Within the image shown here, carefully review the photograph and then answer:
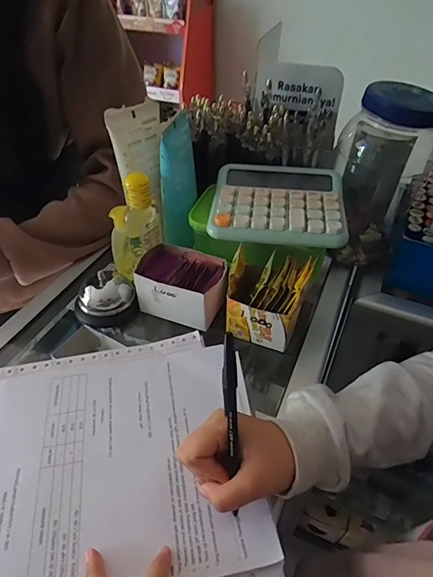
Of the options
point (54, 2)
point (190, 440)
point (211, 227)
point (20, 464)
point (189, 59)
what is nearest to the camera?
point (190, 440)

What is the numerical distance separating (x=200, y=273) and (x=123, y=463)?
0.714 feet

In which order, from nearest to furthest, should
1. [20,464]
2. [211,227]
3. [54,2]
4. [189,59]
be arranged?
1. [20,464]
2. [211,227]
3. [54,2]
4. [189,59]

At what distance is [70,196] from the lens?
1.872 feet

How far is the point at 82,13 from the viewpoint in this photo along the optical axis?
1.789ft

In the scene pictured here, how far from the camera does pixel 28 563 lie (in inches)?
11.66

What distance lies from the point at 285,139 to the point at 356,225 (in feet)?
0.665

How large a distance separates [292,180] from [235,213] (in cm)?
11.1

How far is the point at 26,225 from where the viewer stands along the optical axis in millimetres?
535

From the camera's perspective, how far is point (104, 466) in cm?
34.7

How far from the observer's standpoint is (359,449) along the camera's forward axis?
32.7 cm

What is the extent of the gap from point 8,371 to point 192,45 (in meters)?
1.840

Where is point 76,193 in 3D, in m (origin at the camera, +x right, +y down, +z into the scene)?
(-0.202, -0.137, 0.567)

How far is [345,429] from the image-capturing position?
323mm

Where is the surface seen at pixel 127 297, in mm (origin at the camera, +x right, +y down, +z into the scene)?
(-109, 11, 482)

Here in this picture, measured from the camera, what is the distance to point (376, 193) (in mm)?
601

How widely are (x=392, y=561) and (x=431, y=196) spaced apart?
18.40 inches

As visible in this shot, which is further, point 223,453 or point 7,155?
point 7,155

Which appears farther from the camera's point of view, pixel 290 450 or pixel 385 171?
pixel 385 171

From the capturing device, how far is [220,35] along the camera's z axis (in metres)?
1.857

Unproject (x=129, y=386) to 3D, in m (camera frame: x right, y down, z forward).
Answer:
(-0.090, 0.102, 0.408)

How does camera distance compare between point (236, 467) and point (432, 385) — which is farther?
point (432, 385)

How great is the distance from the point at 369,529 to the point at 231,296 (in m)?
0.927
